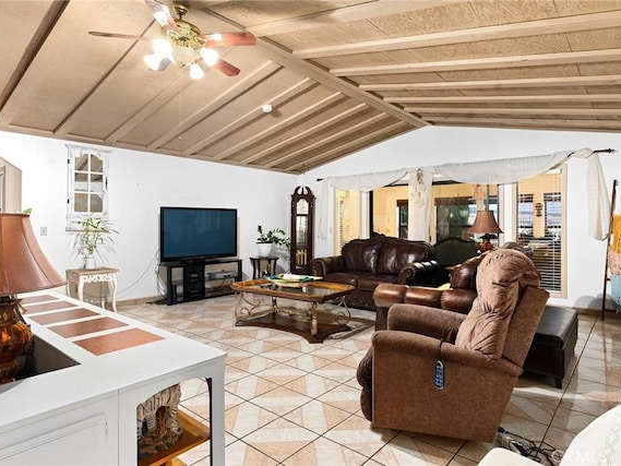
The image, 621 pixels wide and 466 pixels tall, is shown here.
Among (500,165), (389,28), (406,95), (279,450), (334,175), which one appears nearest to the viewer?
(279,450)

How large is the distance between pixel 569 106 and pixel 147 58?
430 centimetres

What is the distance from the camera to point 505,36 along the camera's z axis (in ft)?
9.03

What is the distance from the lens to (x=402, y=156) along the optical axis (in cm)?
672

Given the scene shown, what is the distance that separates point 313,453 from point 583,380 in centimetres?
232

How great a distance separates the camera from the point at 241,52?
12.2 feet

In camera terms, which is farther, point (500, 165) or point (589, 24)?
point (500, 165)

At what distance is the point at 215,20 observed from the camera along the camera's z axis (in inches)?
119

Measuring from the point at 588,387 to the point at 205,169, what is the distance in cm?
596

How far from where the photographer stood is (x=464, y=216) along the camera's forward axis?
627 centimetres

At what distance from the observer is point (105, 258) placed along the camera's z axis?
5570 mm

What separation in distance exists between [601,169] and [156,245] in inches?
255

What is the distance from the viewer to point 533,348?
9.45ft

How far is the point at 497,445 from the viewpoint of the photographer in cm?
211

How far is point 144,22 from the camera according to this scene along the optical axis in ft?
10.1

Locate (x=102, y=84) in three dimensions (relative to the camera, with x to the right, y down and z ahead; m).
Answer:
(-2.15, -1.53, 4.01)

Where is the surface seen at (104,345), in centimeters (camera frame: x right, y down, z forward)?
(-76, 41, 143)

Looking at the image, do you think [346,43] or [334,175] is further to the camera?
[334,175]

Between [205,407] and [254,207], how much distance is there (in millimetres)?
5231

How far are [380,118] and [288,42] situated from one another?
105 inches

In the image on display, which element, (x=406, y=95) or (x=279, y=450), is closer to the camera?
(x=279, y=450)

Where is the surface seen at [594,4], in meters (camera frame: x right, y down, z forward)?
(1.71, -1.37, 2.27)

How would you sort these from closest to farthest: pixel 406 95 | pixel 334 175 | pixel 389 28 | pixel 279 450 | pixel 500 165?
pixel 279 450, pixel 389 28, pixel 406 95, pixel 500 165, pixel 334 175
